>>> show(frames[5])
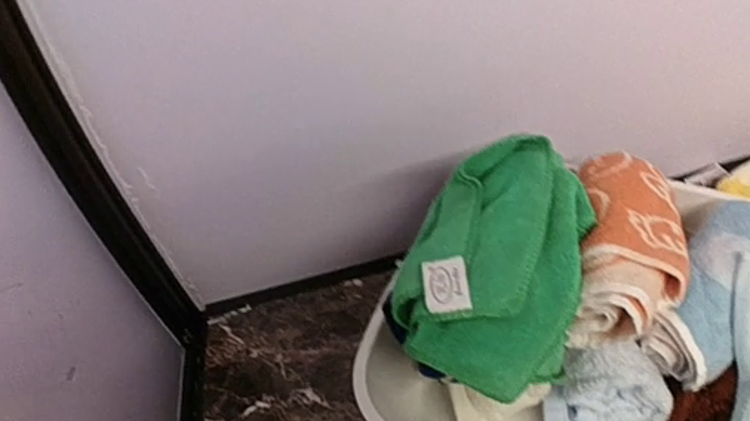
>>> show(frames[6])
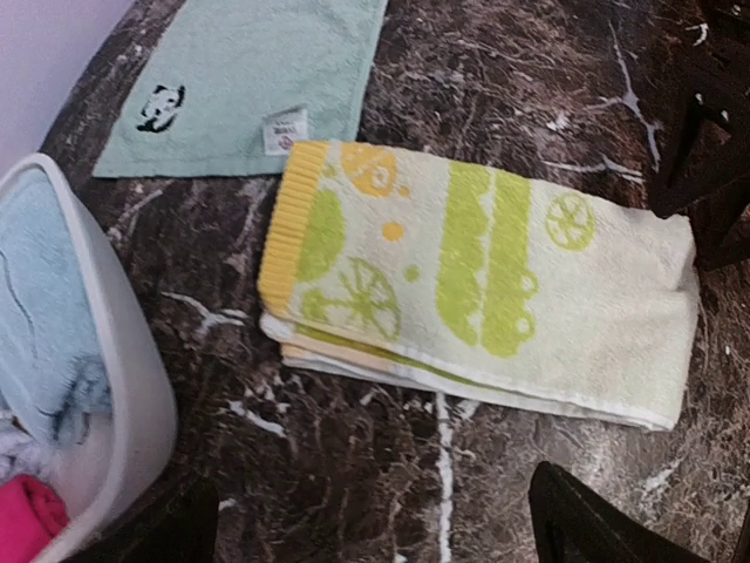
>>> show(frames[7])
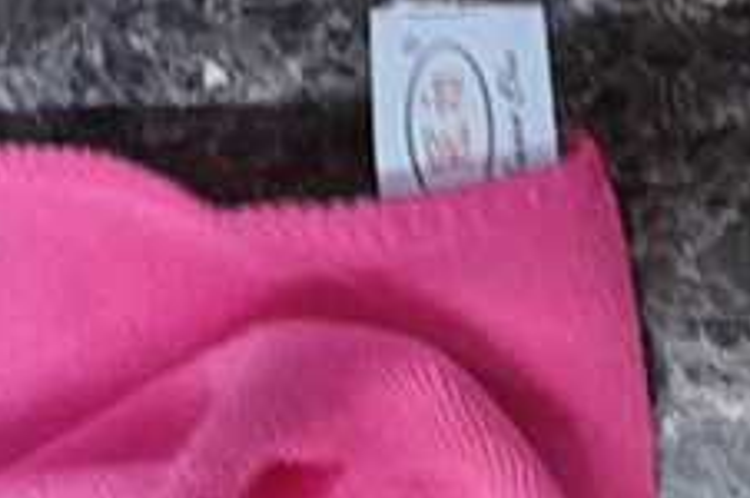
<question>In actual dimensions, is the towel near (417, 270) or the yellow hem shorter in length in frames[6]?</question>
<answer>the yellow hem</answer>
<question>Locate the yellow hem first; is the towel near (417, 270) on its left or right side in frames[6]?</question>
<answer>right</answer>
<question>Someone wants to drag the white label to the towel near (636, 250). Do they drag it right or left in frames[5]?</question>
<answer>right</answer>
